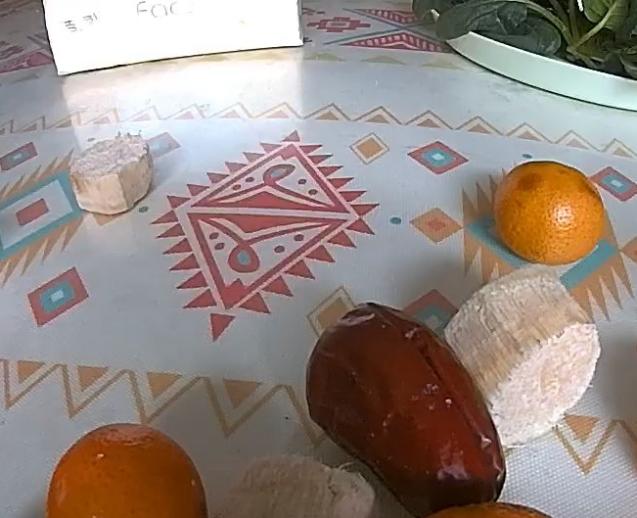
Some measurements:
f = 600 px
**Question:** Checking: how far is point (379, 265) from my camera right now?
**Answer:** 0.173m

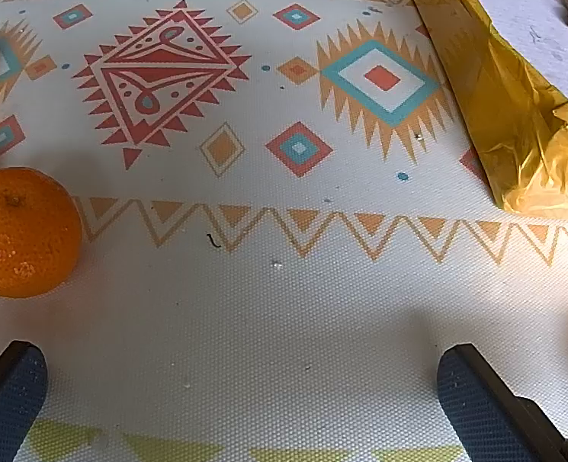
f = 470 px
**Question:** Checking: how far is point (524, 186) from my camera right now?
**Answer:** 0.129m

